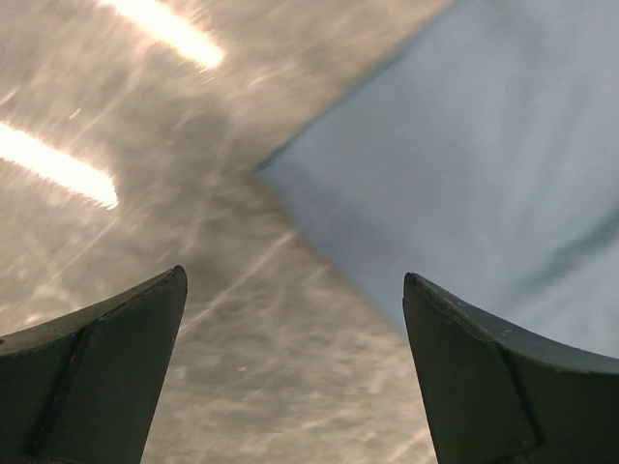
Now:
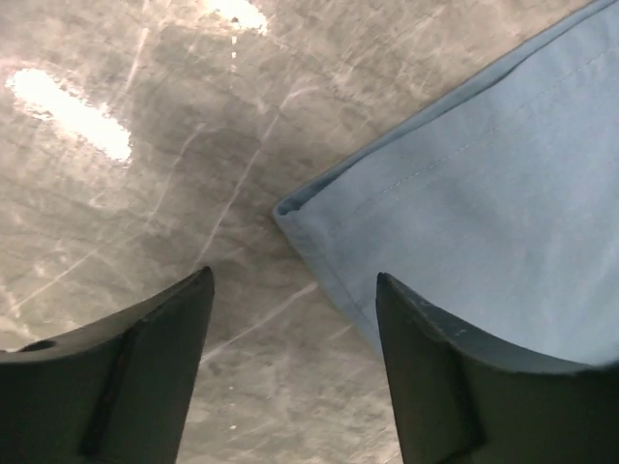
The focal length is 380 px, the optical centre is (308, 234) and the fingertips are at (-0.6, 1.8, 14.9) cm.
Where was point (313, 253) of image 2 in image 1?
[288, 205]
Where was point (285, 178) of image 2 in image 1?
[258, 146]
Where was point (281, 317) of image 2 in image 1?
[270, 264]
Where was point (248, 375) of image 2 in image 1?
[248, 318]
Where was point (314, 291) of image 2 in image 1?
[294, 238]
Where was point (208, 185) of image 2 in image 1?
[197, 158]
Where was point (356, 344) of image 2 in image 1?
[335, 282]
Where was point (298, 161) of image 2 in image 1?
[265, 132]
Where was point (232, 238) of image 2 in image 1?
[222, 199]
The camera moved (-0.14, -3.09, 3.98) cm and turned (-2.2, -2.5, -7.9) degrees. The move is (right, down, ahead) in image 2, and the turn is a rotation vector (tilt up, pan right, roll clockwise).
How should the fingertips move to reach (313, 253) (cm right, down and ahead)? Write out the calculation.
Same point in image 1: (288, 205)
Lens distortion: small
Without the rotation = (288, 205) rotated by (2.2, 2.5, 7.9) degrees = (310, 189)
Parallax in y = 189 - 253 = -64 px
Pixels from centre = 189 - 234 = -45 px
Depth = (focal length * move down - pixels from centre * move ahead) / parallax = (380 * (-3.09) - (-45) * 3.98) / (-64) = (-1174.2 - (-179.1)) / (-64) = -995.1 / (-64) = 15.5 cm
Right of the camera = (x - centre x) * depth / focal length = (313 - 308) * 15.5 / 380 = 0.2 cm
Down from the camera = (y - centre y) * depth / focal length = (253 - 234) * 15.5 / 380 = 0.8 cm
Offset = (right, down, depth) - fingertips = (0.2, 0.8, 15.5) - (-0.6, 1.8, 14.9) = (0.8, -1.0, 0.6) cm
Would the fingertips close on that exact spot? maybe
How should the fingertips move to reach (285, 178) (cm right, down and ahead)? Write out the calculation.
Same point in image 1: (258, 146)
Lens distortion: small
Without the rotation = (258, 146) rotated by (2.2, 2.5, 7.9) degrees = (288, 126)
Parallax in y = 126 - 178 = -52 px
Pixels from centre = 126 - 234 = -108 px
Depth = (focal length * move down - pixels from centre * move ahead) / parallax = (380 * (-3.09) - (-108) * 3.98) / (-52) = (-1174.2 - (-429.84)) / (-52) = -744.36 / (-52) = 14.3 cm
Right of the camera = (x - centre x) * depth / focal length = (285 - 308) * 14.3 / 380 = -0.9 cm
Down from the camera = (y - centre y) * depth / focal length = (178 - 234) * 14.3 / 380 = -2.1 cm
Offset = (right, down, depth) - fingertips = (-0.9, -2.1, 14.3) - (-0.6, 1.8, 14.9) = (-0.3, -3.9, -0.6) cm
Would the fingertips close on that exact spot? no
